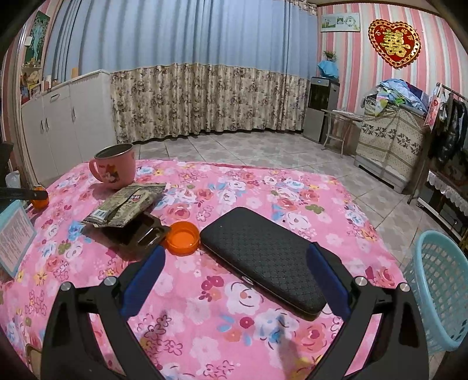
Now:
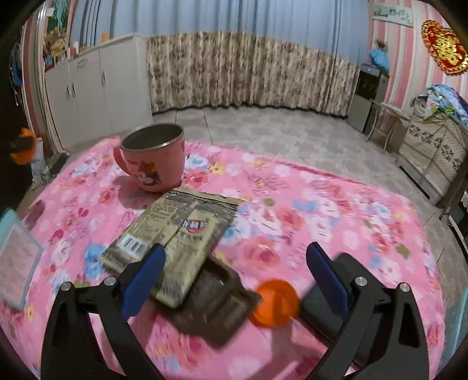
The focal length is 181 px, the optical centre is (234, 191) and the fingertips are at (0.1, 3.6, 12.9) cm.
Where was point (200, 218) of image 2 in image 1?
[140, 193]
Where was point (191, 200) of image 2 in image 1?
[137, 187]
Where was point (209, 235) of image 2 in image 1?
[144, 199]
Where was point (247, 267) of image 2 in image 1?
[167, 218]
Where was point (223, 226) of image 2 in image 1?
[154, 196]
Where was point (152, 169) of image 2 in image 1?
[114, 169]
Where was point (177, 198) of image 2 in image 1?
[129, 188]
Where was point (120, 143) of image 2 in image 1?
[93, 158]
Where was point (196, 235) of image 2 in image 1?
[136, 201]
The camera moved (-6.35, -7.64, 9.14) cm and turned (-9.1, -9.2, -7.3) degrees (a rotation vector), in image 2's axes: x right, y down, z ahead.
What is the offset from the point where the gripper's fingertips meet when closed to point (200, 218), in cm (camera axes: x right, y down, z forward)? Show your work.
Match in image 1: (140, 193)
Lens distortion: large, but it has little effect on this depth
Without the rotation = (140, 193) rotated by (9.1, 9.2, 7.3) degrees = (175, 155)
Parallax in y = 155 − 218 = -63 px
Pixels from centre = 155 − 191 = -36 px
Depth = (focal length × move down − pixels from centre × move ahead) ÷ parallax = (181 × (-7.64) − (-36) × 9.14) ÷ (-63) = (-1382.84 − (-329.04)) ÷ (-63) = -1053.8 ÷ (-63) = 16.7 cm
Right of the camera = (x − centre x) × depth ÷ focal length = (200 − 234) × 16.7 ÷ 181 = -3.1 cm
Down from the camera = (y − centre y) × depth ÷ focal length = (218 − 191) × 16.7 ÷ 181 = 2.5 cm
From the fingertips = (right, down, depth) − fingertips = (-3.1, 2.5, 16.7) − (0.1, 3.6, 12.9) = (-3.2, -1.1, 3.8) cm
Between the fingers? no
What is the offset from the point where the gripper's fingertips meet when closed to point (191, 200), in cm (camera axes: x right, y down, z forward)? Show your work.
Match in image 1: (137, 187)
Lens distortion: large, but it has little effect on this depth
Without the rotation = (137, 187) rotated by (9.1, 9.2, 7.3) degrees = (173, 149)
Parallax in y = 149 − 200 = -51 px
Pixels from centre = 149 − 191 = -42 px
Depth = (focal length × move down − pixels from centre × move ahead) ÷ parallax = (181 × (-7.64) − (-42) × 9.14) ÷ (-51) = (-1382.84 − (-383.88)) ÷ (-51) = -998.96 ÷ (-51) = 19.6 cm
Right of the camera ≈ -4.8 cm
Down from the camera ≈ 0.9 cm
From the fingertips = (right, down, depth) − fingertips = (-4.8, 0.9, 19.6) − (0.1, 3.6, 12.9) = (-4.9, -2.7, 6.7) cm
Between the fingers? no
